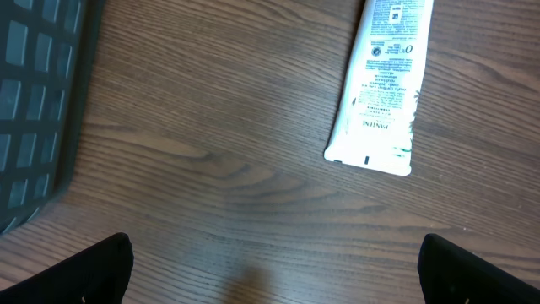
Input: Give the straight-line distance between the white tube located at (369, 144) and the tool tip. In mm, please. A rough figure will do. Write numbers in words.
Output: one hundred seventy-three millimetres
